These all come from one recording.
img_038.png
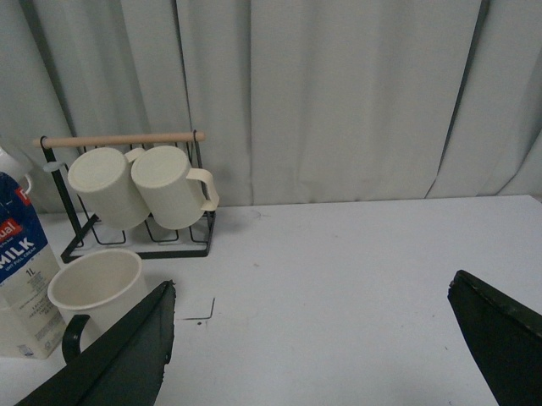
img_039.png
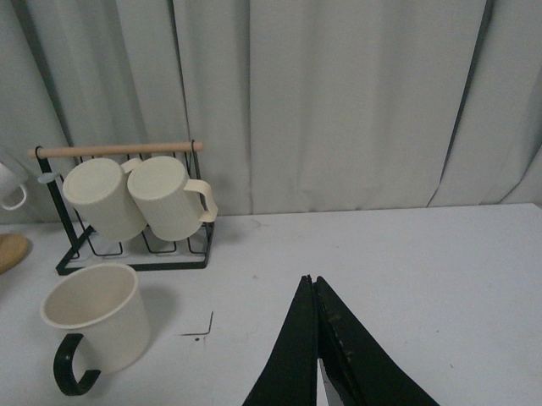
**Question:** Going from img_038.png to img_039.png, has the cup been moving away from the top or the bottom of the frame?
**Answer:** the top

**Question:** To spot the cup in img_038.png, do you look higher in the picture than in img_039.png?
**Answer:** yes

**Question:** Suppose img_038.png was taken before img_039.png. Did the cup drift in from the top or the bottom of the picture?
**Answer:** the top

